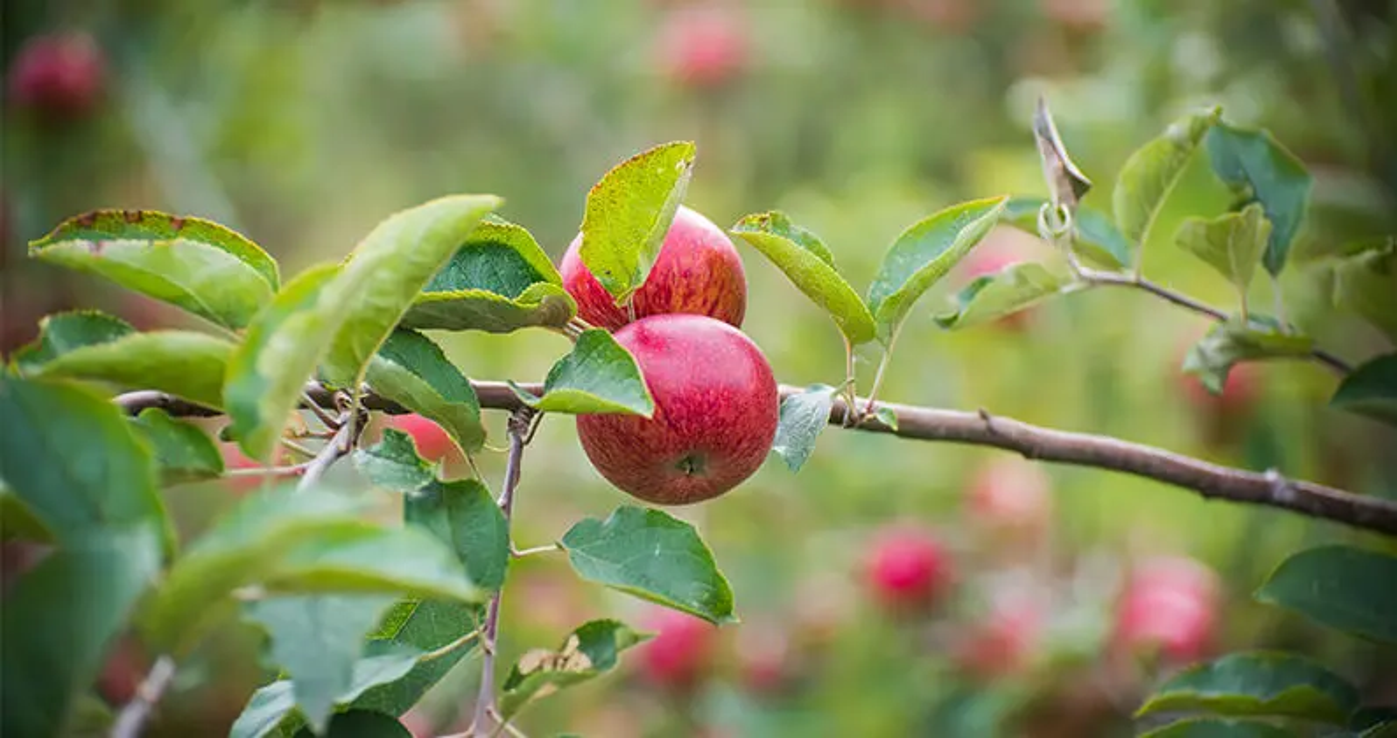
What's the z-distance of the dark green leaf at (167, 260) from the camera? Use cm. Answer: 66.5 centimeters
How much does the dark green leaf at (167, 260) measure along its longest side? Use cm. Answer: 8.5 centimeters
